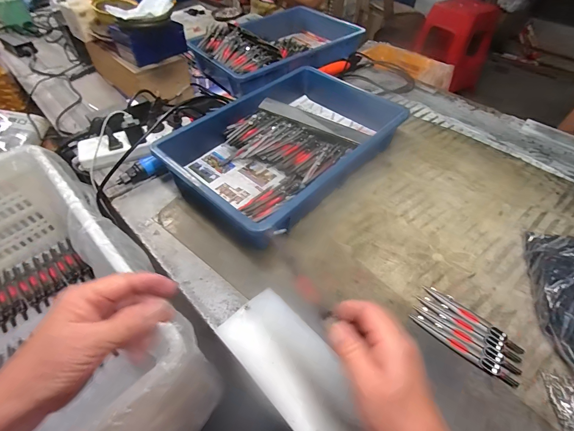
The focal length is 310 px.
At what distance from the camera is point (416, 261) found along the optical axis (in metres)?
0.475

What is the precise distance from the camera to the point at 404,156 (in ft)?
2.006

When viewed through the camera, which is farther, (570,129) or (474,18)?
(474,18)

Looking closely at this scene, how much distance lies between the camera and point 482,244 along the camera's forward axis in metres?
0.500

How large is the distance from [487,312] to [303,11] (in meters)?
0.963

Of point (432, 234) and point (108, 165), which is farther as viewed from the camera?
point (108, 165)

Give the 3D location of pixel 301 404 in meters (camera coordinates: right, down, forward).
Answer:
(0.016, 0.211, 0.342)

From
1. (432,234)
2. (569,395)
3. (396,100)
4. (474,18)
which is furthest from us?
(474,18)

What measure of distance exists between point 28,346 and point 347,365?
22.2 cm

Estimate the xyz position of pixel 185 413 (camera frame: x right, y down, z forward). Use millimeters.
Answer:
(-127, 247, 382)

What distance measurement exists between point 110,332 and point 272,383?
0.693ft

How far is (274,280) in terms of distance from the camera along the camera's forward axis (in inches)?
17.55

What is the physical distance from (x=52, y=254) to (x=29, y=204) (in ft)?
0.359

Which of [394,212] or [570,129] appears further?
[570,129]

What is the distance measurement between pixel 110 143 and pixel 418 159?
60.8 cm

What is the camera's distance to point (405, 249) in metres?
0.490

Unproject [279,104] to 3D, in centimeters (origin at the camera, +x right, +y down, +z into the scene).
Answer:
(-1.6, -23.3, 64.1)

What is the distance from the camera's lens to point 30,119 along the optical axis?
78.7cm

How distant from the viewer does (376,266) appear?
469mm

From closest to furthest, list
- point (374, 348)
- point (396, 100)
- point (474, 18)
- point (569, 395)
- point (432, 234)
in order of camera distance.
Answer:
point (374, 348) → point (569, 395) → point (432, 234) → point (396, 100) → point (474, 18)

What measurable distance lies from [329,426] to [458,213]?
1.337 feet

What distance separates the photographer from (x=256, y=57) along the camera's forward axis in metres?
0.776

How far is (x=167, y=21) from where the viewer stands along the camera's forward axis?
0.674 m
